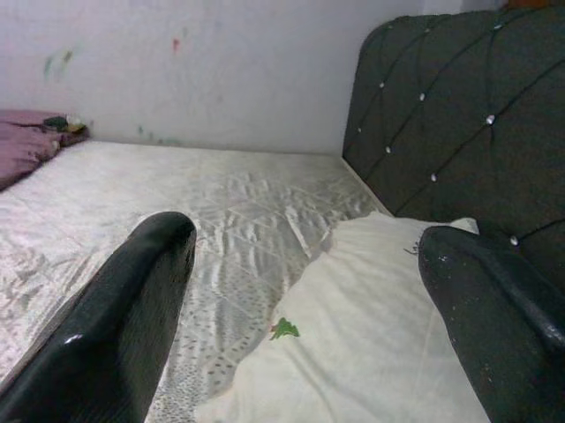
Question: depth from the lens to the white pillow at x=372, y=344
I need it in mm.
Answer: Roughly 416 millimetres from the viewpoint.

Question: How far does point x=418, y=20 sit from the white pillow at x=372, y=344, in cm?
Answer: It's about 105.3 centimetres.

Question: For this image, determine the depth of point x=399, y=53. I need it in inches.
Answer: 43.1 inches or so.

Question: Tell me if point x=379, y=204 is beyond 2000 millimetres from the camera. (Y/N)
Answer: N.

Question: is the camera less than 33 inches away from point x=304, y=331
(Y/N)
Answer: Y.

